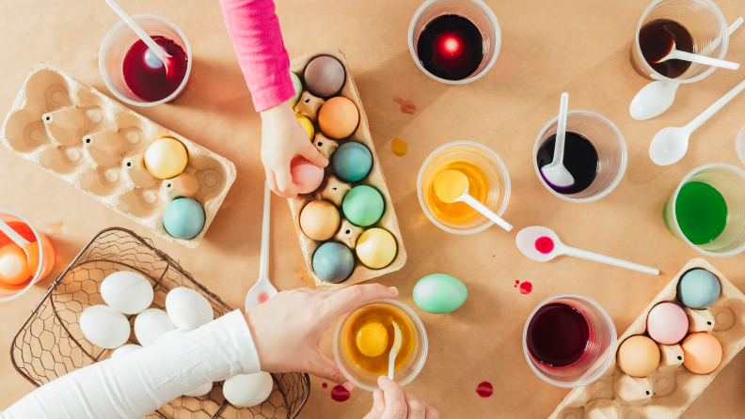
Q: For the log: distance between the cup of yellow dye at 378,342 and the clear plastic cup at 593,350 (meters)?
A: Looks like 0.211 meters.
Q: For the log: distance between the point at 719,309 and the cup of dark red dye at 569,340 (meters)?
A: Looks like 0.146 meters.
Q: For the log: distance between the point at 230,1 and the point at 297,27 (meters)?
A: Looks like 0.130 meters.
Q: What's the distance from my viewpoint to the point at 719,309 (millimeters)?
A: The depth is 515 millimeters.
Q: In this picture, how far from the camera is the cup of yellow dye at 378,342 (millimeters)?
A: Looks like 504 millimeters.
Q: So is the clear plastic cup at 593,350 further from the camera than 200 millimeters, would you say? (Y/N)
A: Y
